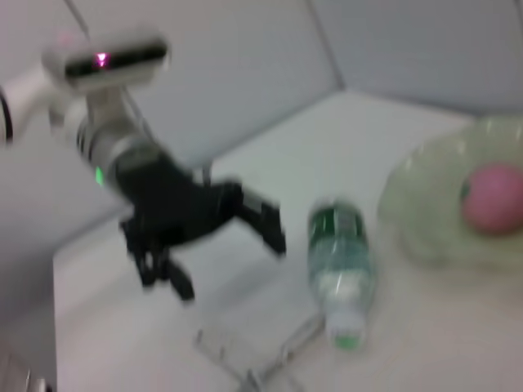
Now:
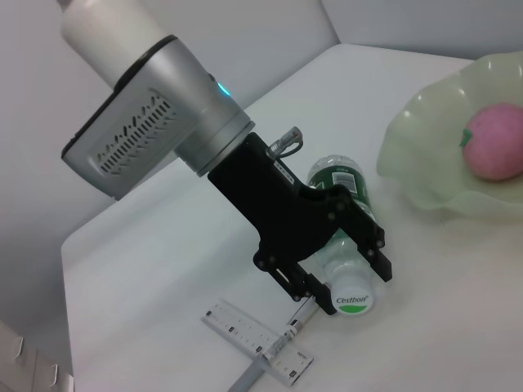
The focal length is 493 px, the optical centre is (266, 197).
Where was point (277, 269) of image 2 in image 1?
moved
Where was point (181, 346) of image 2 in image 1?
[170, 365]
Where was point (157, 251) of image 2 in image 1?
hidden
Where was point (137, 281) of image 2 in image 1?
[130, 297]
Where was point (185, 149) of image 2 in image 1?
moved
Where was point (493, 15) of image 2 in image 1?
[497, 82]
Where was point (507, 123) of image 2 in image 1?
[504, 182]
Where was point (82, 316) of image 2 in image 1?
[71, 326]
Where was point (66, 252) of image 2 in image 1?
[59, 262]
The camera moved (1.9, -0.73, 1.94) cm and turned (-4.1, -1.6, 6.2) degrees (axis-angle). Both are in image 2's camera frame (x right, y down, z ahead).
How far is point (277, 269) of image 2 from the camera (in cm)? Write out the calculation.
Same point in image 1: it moved, so can't triangulate
Depth by eye ≈ 38.1 cm
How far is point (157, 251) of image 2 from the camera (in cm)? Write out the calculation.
Same point in image 1: hidden, so can't triangulate
Depth by eye ≈ 63.8 cm
